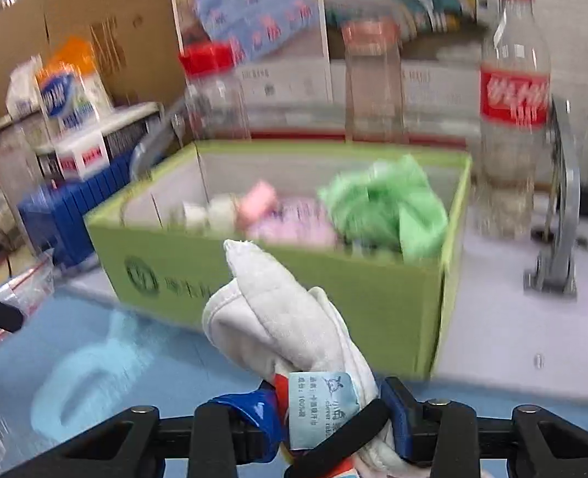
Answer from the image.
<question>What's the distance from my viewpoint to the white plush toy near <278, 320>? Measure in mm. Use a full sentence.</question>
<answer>Seen from the camera, the white plush toy near <278, 320> lies at a depth of 117 mm.</answer>
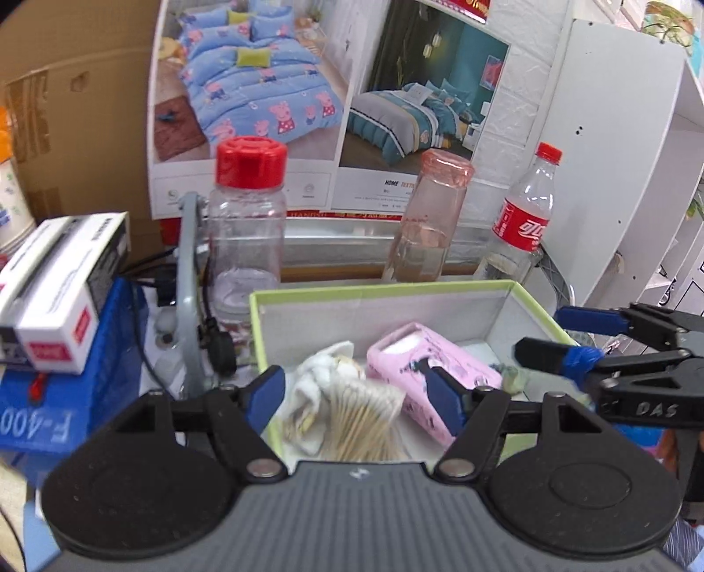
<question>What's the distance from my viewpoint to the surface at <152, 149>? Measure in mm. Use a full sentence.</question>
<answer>Seen from the camera, the surface at <152, 149> lies at a depth of 248 mm.</answer>
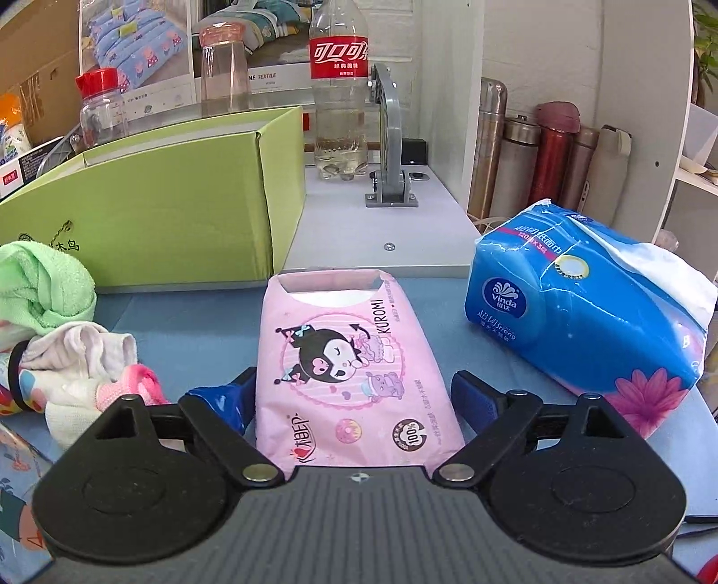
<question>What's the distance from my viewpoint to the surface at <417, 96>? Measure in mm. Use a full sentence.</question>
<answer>Seen from the camera, the surface at <417, 96> lies at a depth of 414 mm.</answer>
